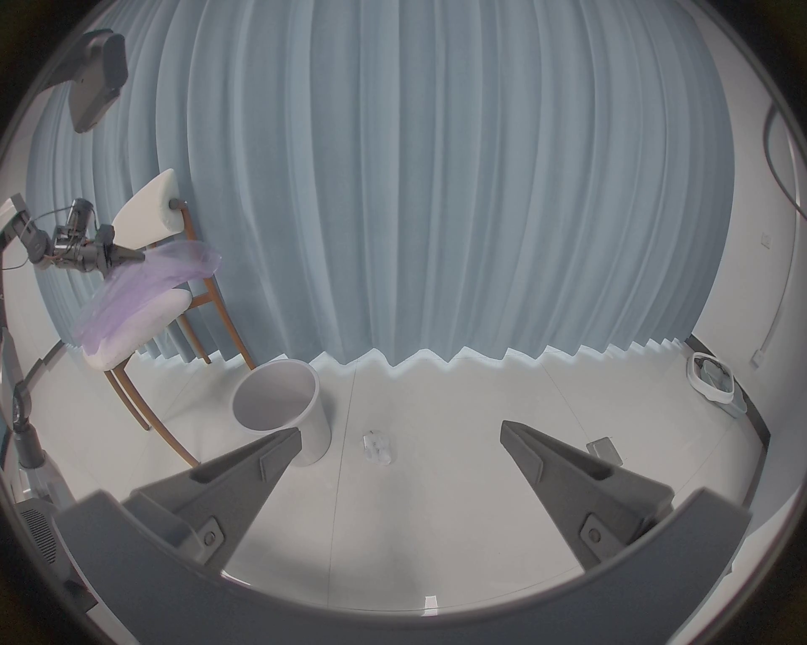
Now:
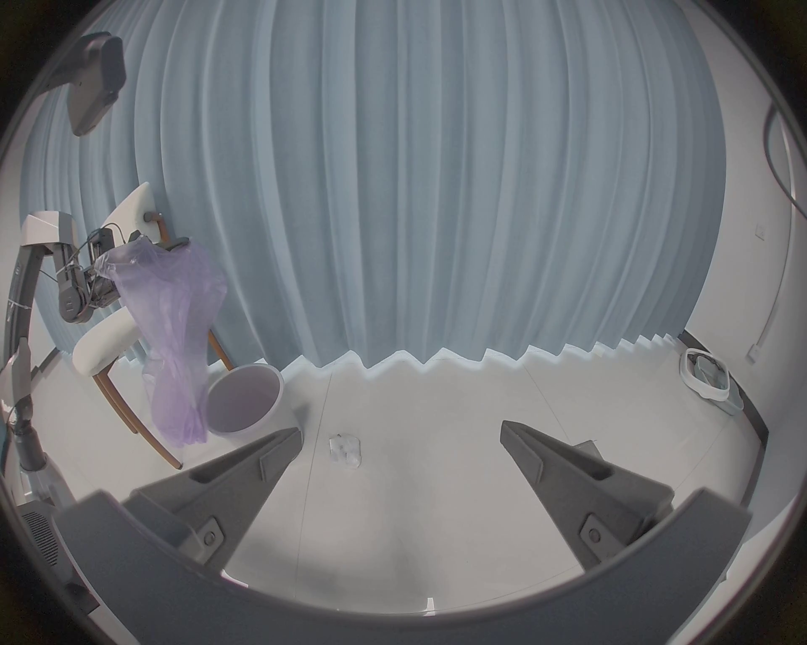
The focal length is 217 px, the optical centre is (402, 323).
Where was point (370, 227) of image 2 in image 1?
[407, 227]
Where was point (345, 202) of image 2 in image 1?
[383, 200]
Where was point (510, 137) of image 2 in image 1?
[542, 148]
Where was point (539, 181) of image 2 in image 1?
[566, 190]
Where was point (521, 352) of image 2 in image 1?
[539, 352]
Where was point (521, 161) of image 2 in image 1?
[551, 170]
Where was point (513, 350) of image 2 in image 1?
[532, 350]
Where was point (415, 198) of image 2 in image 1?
[450, 200]
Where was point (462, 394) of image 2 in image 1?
[486, 392]
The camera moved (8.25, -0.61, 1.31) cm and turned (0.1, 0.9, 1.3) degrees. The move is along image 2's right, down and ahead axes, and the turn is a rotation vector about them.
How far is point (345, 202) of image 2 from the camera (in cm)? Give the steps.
Same point in image 1: (383, 200)
Lens distortion: too large to triangulate
Depth by eye ~ 51.3 cm
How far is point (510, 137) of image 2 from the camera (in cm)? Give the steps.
Same point in image 1: (542, 148)
Lens distortion: too large to triangulate
Depth by eye ~ 40.8 cm
